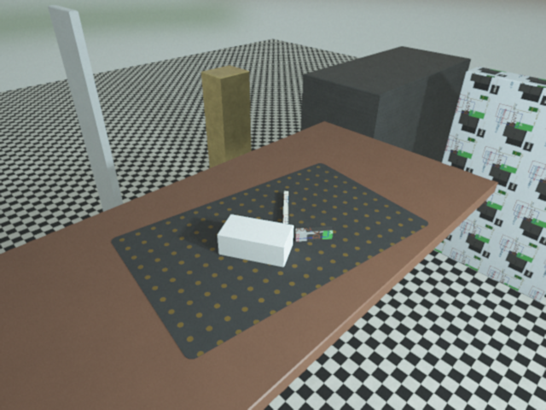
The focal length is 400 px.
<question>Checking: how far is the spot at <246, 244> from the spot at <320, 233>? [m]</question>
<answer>~0.148 m</answer>
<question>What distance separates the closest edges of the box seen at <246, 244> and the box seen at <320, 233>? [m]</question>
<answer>~0.011 m</answer>
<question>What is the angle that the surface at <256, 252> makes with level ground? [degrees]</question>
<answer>~90 deg</answer>
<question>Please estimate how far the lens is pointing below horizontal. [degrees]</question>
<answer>~33 deg</answer>
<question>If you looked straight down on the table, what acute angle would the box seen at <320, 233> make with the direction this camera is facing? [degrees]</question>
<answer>~83 deg</answer>
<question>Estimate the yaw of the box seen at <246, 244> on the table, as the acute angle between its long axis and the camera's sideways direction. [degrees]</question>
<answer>~16 deg</answer>
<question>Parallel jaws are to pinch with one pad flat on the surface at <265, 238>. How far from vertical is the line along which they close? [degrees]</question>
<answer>~1 deg</answer>
